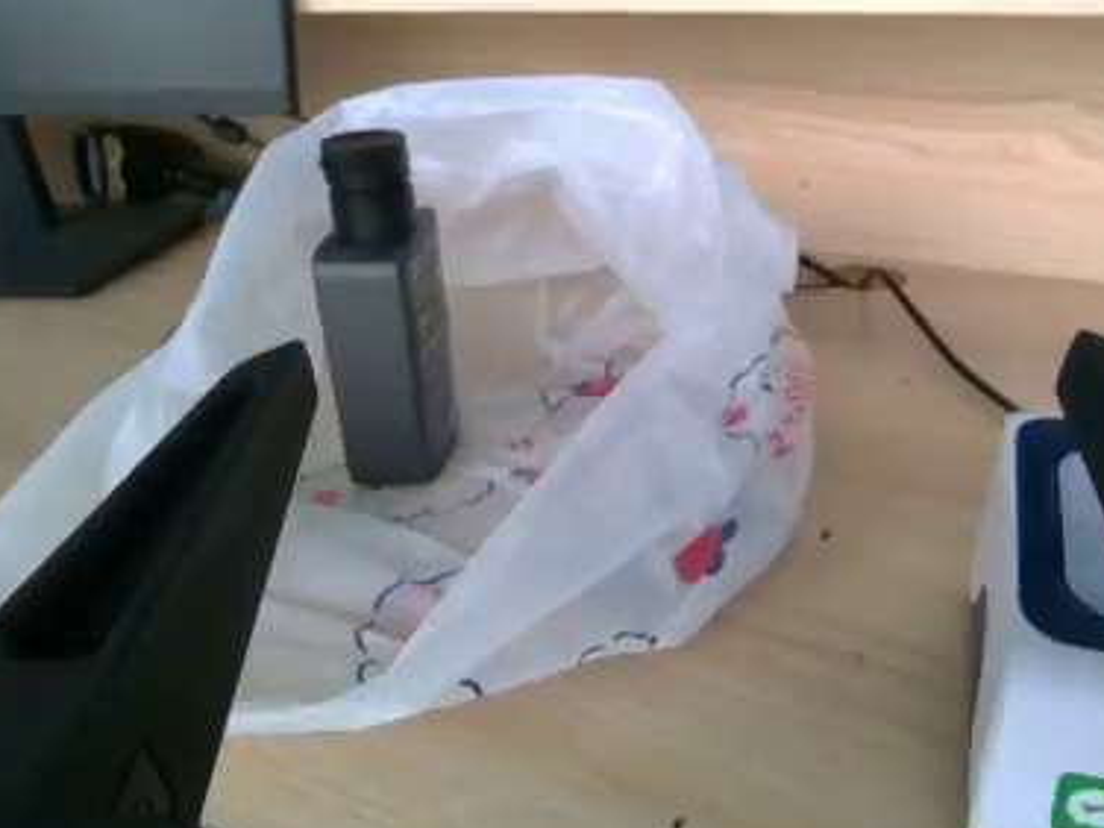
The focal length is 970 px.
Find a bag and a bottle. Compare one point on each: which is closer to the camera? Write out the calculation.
Bag: pixel (606, 512), depth ≈ 30.0 cm
Bottle: pixel (377, 256), depth ≈ 36.4 cm
Compare the depths: 30.0 < 36.4
Closer: bag
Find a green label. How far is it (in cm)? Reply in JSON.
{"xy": [1102, 805], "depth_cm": 22.5}
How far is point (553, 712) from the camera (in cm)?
29.1
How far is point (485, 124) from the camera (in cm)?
47.8
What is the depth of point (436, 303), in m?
0.406
